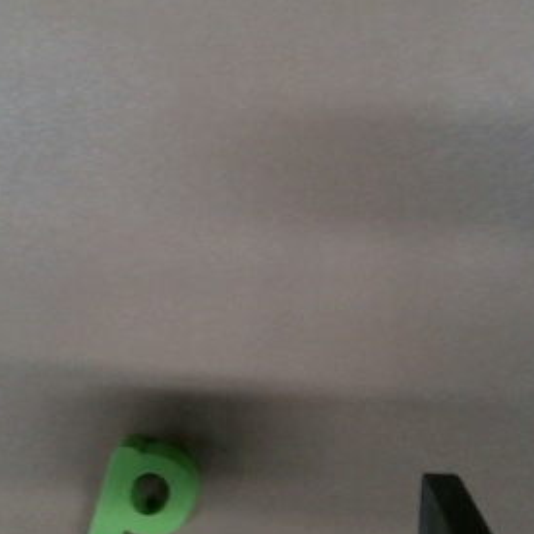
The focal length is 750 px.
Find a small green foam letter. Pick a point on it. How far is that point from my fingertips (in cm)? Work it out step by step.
Where the fingertips would meet: pixel (200, 508), depth ≈ 16.4 cm
Small green foam letter: pixel (149, 492), depth ≈ 20.5 cm
Forward = object depth − fingertip depth = 20.5 − 16.4 = 4.1 cm
Right of the fingertips ≈ -1.7 cm
Down from the fingertips ≈ 1.1 cm
Straight-line distance = √(forward² + right² + down²) = √(4.1² + (-1.7)² + 1.1²) = 4.6 cm
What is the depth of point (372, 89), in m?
0.193
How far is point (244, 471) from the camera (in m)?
0.206
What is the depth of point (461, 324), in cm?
20.0
